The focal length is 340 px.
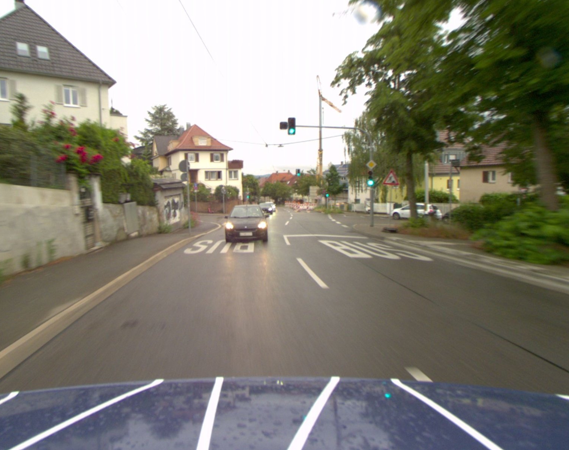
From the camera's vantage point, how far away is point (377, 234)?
16.3m

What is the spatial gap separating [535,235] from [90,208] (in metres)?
12.1

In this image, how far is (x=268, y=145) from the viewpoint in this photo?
2845cm

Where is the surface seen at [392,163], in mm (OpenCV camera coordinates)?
(11214, -6843, 40180)

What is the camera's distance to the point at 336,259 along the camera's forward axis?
9.86 m

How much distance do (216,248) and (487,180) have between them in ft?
100

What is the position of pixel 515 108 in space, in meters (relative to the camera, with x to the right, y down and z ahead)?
(5.44, -2.87, 9.46)

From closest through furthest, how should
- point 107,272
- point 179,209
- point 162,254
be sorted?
1. point 107,272
2. point 162,254
3. point 179,209

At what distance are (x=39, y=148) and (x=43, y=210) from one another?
6.57 feet

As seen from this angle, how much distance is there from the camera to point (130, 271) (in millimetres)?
7397

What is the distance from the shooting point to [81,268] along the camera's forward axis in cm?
767

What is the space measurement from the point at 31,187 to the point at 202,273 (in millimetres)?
4653

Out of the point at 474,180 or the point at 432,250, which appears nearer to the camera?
the point at 432,250

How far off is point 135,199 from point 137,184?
671mm

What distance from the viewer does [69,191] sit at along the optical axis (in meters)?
8.60

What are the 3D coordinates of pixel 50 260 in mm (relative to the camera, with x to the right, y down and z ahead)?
(-5662, 870, 7380)

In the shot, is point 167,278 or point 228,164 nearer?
point 167,278

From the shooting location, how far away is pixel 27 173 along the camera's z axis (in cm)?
689

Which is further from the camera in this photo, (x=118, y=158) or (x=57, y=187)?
(x=118, y=158)

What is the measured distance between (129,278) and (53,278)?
172 centimetres

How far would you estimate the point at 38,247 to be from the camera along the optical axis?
7.03 metres

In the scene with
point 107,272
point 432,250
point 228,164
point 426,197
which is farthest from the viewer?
point 228,164

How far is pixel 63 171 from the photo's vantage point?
9.58 m
